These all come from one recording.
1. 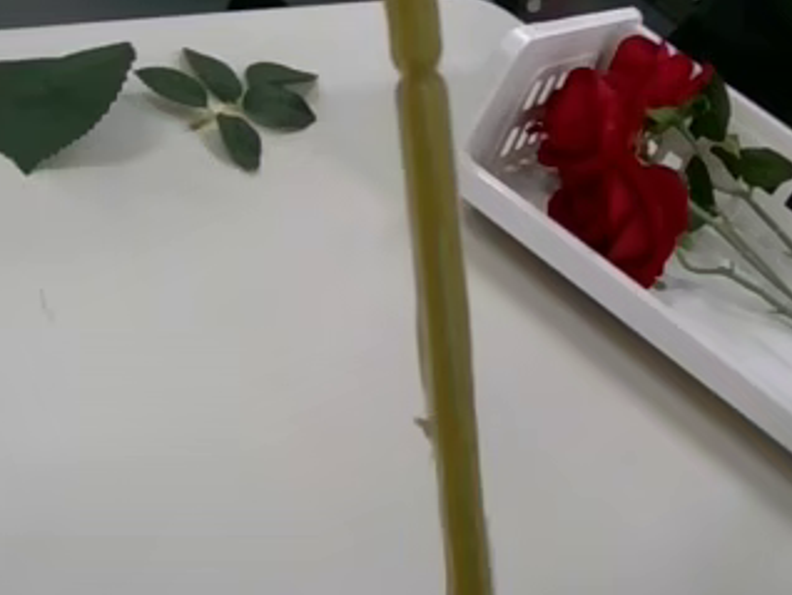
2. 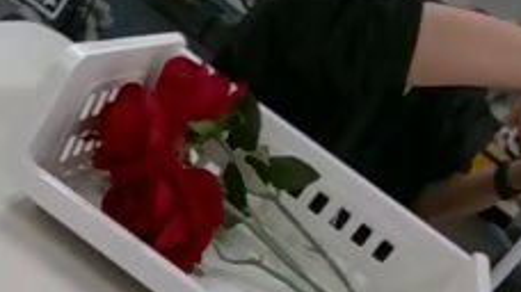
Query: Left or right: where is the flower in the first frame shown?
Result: right
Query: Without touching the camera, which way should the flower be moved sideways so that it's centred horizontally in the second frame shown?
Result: right
